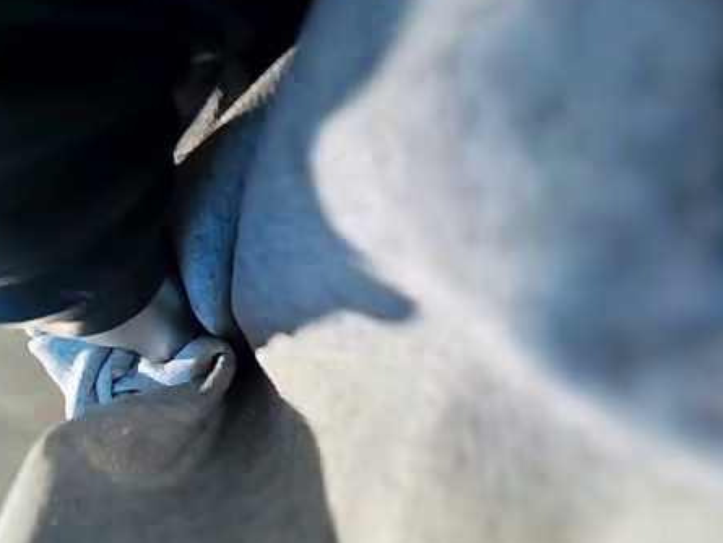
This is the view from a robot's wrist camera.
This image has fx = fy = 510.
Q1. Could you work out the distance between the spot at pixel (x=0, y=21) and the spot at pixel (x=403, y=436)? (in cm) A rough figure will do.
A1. About 7 centimeters.

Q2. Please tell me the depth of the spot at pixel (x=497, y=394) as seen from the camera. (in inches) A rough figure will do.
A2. About 3 inches.

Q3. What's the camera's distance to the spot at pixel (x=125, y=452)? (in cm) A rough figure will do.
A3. About 8 centimeters.

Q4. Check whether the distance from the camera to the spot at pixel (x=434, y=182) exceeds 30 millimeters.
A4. Yes.

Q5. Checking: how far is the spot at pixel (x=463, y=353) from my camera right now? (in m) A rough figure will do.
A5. About 0.07 meters.

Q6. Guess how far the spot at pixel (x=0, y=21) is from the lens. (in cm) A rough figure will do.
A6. About 5 centimeters.

